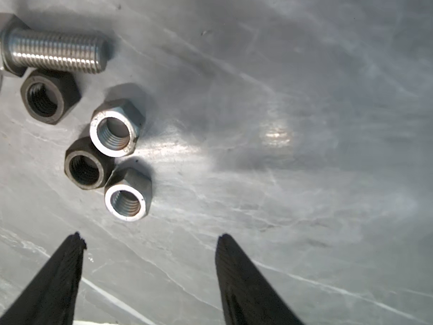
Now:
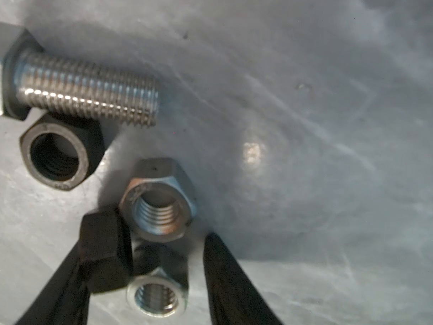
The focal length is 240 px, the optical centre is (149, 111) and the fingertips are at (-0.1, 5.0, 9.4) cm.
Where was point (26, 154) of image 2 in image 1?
[25, 100]
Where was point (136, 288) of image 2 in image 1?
[111, 194]
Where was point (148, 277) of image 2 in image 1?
[118, 185]
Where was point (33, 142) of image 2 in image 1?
[28, 91]
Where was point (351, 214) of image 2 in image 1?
[264, 131]
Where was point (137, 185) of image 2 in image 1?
[95, 113]
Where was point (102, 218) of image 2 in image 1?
[79, 143]
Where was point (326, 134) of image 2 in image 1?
[230, 67]
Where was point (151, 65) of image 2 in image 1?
[100, 31]
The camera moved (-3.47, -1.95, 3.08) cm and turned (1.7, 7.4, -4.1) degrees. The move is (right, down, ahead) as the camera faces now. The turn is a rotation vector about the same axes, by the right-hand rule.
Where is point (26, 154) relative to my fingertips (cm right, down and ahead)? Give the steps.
Match in image 1: (25, 100)
Lens distortion: small
With the camera's turn undone = (25, 100) rotated by (-1.7, -7.4, 4.1) degrees = (-16, 96)
Parallax in y = 96 - 154 = -58 px
Pixels from centre = 96 - 111 = -15 px
Depth = (focal length × move down - pixels from centre × move ahead) / parallax = (240 × (-1.95) - (-15) × 3.08) / (-58) = (-468 - (-46.2)) / (-58) = -421.8 / (-58) = 7.3 cm
Right of the camera = (x - centre x) × depth / focal length = (26 - 149) × 7.3 / 240 = -3.7 cm
Down from the camera = (y - centre y) × depth / focal length = (154 - 111) × 7.3 / 240 = 1.3 cm
From the fingertips = (right, down, depth) - fingertips = (-3.7, 1.3, 7.3) - (-0.1, 5.0, 9.4) = (-3.6, -3.7, -2.1) cm
Would closing now pinch that exact spot? no
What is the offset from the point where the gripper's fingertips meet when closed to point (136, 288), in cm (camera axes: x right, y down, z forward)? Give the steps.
Match in image 1: (111, 194)
Lens distortion: small
With the camera's turn undone = (111, 194) rotated by (-1.7, -7.4, 4.1) degrees = (71, 201)
Parallax in y = 201 - 288 = -87 px
Pixels from centre = 201 - 111 = 90 px
Depth = (focal length × move down - pixels from centre × move ahead) / parallax = (240 × (-1.95) - 90 × 3.08) / (-87) = (-468 - 277.2) / (-87) = -745.2 / (-87) = 8.6 cm
Right of the camera ≈ -0.4 cm
Down from the camera ≈ 5.9 cm
From the fingertips = (right, down, depth) - fingertips = (-0.4, 5.9, 8.6) - (-0.1, 5.0, 9.4) = (-0.3, 0.9, -0.8) cm
Would closing now pinch that exact spot? yes
